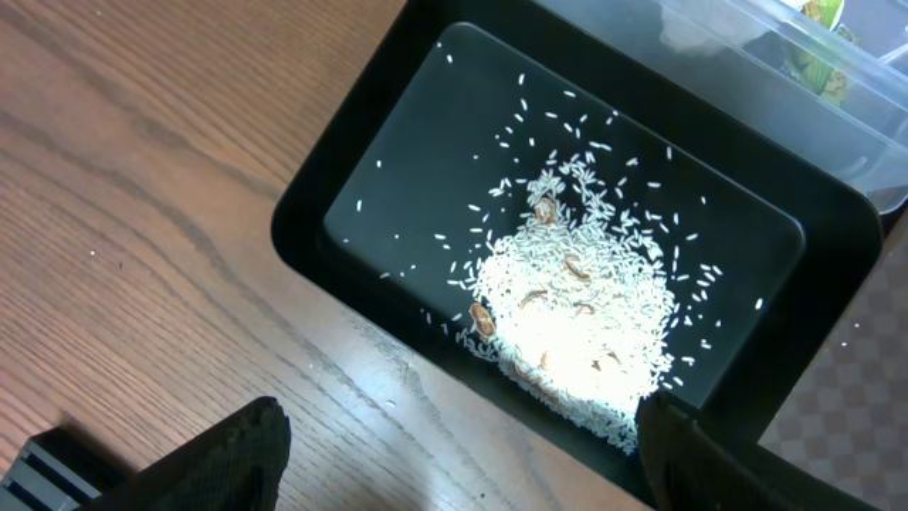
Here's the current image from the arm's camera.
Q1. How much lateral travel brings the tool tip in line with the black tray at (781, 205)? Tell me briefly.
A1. Roughly 18.5 cm right for the black tray at (781, 205).

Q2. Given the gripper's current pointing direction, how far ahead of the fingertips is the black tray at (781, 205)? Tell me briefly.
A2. 17.7 cm from the fingertips.

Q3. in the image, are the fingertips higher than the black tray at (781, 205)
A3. No.

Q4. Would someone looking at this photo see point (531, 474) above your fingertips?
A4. No.

